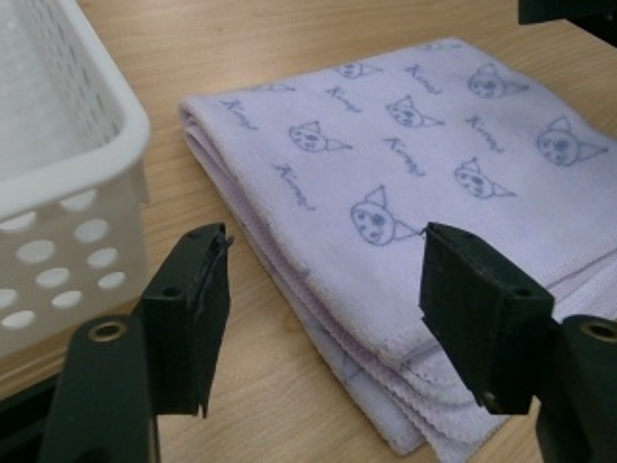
Query: Give an estimate of the distance between the surface at (78, 168) and the surface at (238, 278). Give it in cm. Return JSON.
Result: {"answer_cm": 9.3}
Query: Can you estimate how far the surface at (338, 224) is from the surface at (203, 186)? Give it in cm. Return JSON.
Result: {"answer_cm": 7.4}
Query: Tell me which of the surface at (153, 170) and the surface at (78, 168) sits nearer to the lens. Return JSON.
Result: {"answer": "surface at (78, 168)"}
Query: What's the camera-distance offset of the surface at (203, 186) beyond the surface at (338, 224)? Give it in cm. Return JSON.
Result: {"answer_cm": 3.3}
Query: What distance is the surface at (295, 145) from the camera at? Give it in cm. Return JSON.
Result: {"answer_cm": 19.0}
